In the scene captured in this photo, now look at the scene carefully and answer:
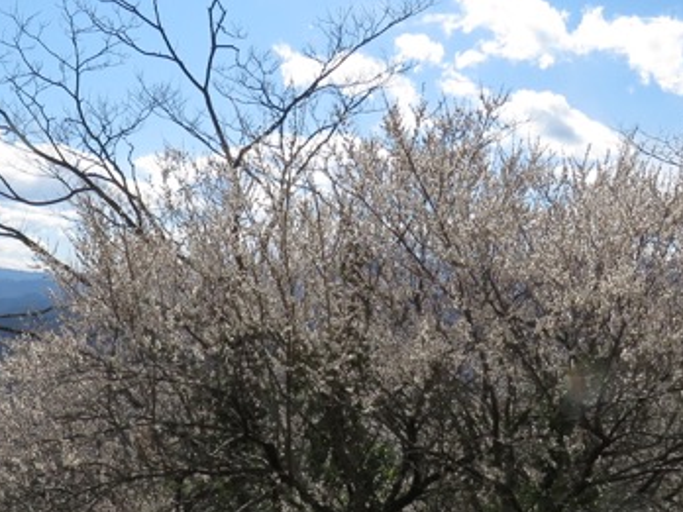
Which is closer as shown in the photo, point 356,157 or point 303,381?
point 303,381

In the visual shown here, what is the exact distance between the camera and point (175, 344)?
5919 mm

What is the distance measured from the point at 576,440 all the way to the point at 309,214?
2589 mm

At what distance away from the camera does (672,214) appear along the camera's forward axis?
6668 millimetres

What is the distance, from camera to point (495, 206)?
21.7ft

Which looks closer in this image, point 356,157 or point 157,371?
point 157,371

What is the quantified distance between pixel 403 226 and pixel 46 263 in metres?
3.15

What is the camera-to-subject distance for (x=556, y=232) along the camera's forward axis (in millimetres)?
6561

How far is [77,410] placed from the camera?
6.52m

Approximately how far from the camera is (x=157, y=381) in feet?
19.9

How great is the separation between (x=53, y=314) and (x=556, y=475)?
5.06m

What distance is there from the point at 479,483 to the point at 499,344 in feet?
3.40

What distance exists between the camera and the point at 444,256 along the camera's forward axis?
619 centimetres

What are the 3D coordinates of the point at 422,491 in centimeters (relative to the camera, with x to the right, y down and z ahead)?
(59, 172, 635)

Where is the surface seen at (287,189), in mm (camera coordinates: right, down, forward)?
(-405, -475, 6522)

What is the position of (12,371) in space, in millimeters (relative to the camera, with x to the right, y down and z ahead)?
(-2860, 1009, 7439)

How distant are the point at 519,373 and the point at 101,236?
312 cm

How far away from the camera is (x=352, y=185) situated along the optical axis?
7.40m

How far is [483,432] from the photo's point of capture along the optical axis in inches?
242

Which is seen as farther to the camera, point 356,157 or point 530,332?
point 356,157

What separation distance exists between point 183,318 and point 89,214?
156 cm
